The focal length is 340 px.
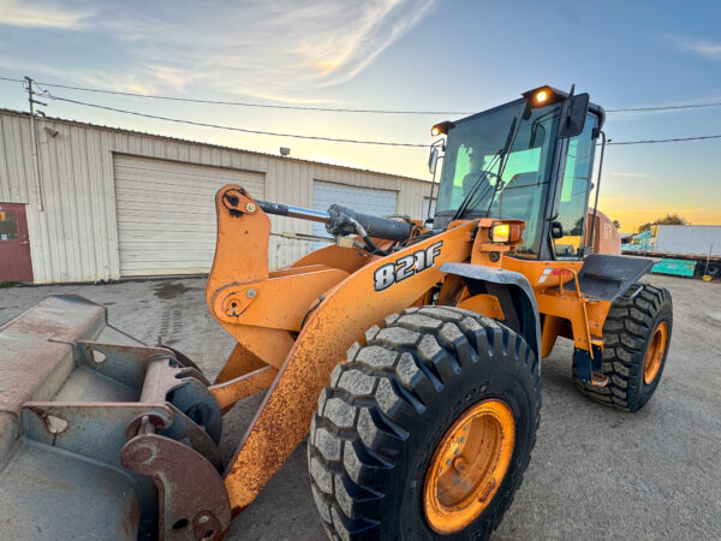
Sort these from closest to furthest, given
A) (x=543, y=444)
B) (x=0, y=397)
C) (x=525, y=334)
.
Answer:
(x=0, y=397), (x=525, y=334), (x=543, y=444)

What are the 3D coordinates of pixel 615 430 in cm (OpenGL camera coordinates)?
(221, -139, -291)

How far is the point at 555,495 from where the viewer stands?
7.05 feet

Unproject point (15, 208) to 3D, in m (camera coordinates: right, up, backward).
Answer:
(-8.75, 1.57, -8.52)

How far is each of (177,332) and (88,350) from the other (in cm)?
359

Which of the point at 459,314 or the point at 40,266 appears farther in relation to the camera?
the point at 40,266

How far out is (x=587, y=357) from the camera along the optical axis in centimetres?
307

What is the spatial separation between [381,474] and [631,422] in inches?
122

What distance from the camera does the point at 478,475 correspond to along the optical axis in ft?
5.60

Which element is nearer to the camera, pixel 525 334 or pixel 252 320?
pixel 252 320

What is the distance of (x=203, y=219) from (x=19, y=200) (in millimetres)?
4239

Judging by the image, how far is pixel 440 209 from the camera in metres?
3.47

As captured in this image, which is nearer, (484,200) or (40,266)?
(484,200)

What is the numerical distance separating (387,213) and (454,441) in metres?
12.4

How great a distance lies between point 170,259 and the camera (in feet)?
33.9

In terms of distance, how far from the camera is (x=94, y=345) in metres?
1.96

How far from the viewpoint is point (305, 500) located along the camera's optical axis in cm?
205

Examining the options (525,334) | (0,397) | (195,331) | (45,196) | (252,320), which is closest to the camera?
(0,397)

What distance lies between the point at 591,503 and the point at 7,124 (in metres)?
12.8

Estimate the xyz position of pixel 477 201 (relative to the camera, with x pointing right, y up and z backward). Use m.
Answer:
(1.02, 0.60, -2.93)

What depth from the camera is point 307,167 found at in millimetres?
11703

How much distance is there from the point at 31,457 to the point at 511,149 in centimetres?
335

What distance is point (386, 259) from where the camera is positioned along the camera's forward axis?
6.29 feet
